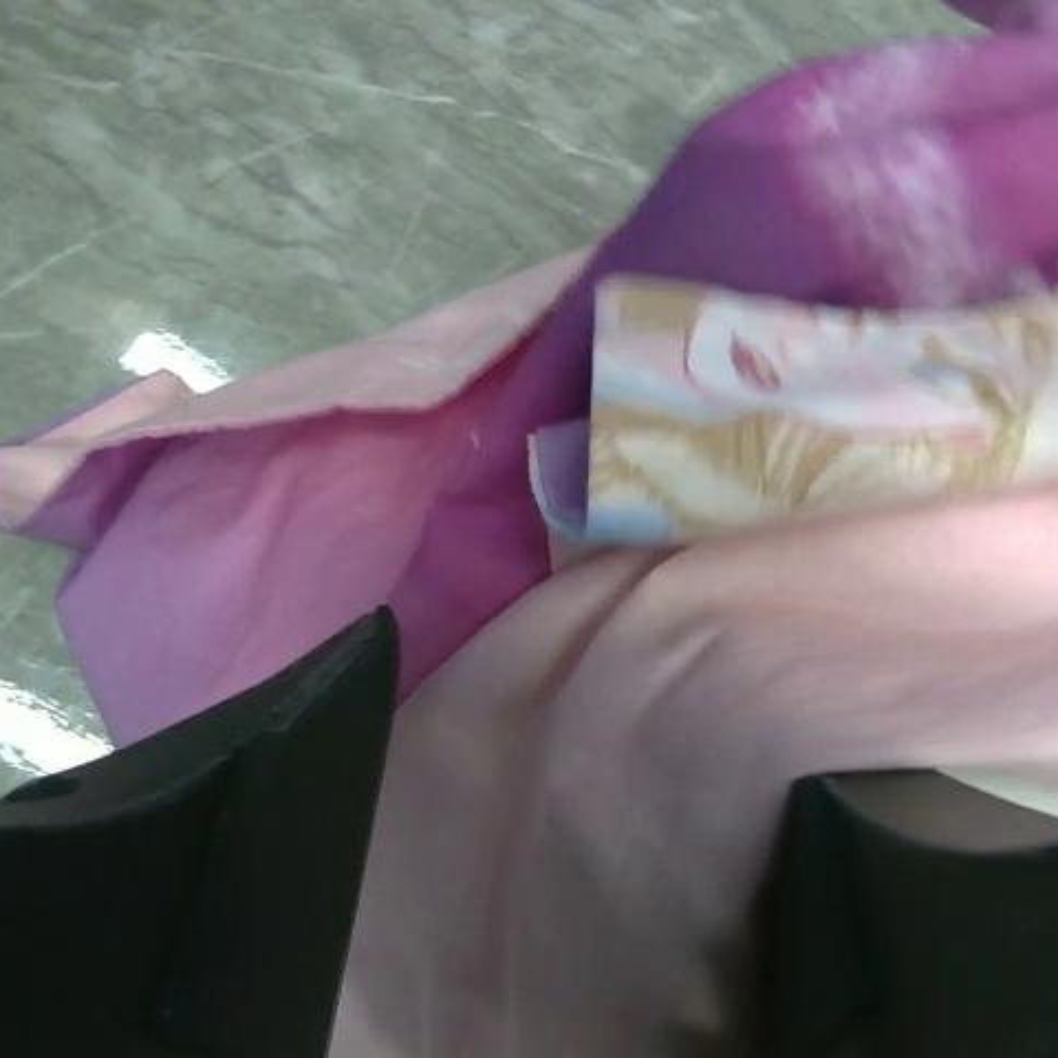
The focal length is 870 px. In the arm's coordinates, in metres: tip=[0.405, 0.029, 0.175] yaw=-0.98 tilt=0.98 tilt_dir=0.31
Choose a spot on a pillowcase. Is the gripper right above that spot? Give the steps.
Pillowcase: pixel (867, 618)
Where the gripper would land: (542, 637)
Offset right in the picture ≈ 0.028 m
Offset up in the picture ≈ 0.005 m
Picture right, in the arm's axes = (cos(yaw), sin(yaw)) = (cos(-0.98), sin(-0.98)) = (0.557, -0.830)
Picture up, in the arm's axes = (-sin(yaw), cos(yaw)) = (0.830, 0.557)
Move = offset right * picture right + offset up * picture up = 0.028 * (0.557, -0.830) + 0.005 * (0.830, 0.557) = (0.020, -0.020) m
Target = tip + move = (0.405, 0.029) + (0.020, -0.020) = (0.425, 0.009) m
Length of the move = sqrt(0.020^2 + (-0.020)^2) = 0.028 m
Lined up (within 0.02 m)? 0.028 >= 0.02, so no
